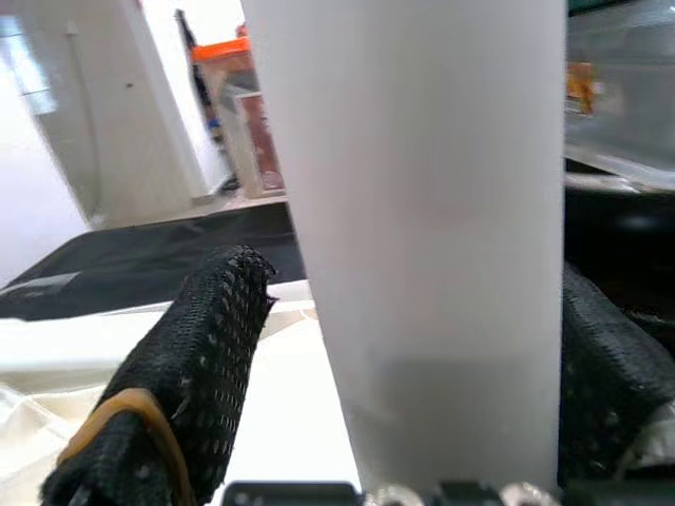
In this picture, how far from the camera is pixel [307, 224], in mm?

Somewhere near 60 mm.

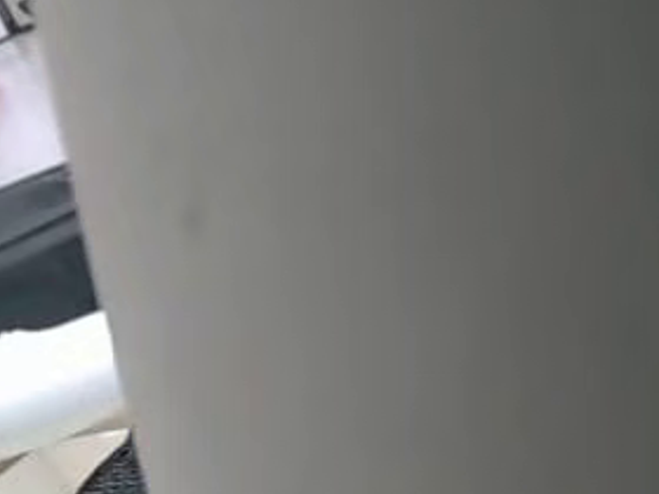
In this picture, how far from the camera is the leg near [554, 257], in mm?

Somewhere near 46 mm.

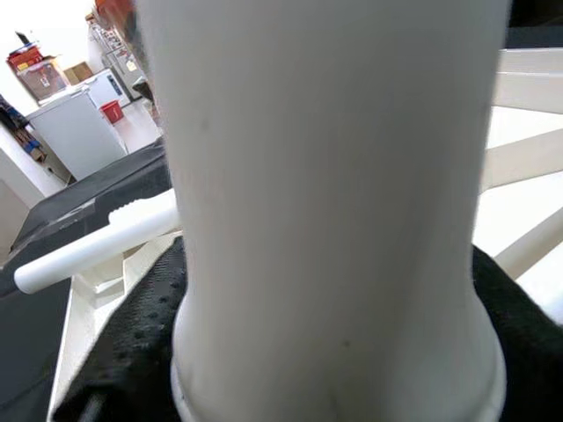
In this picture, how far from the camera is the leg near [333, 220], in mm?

Somewhere near 49 mm.

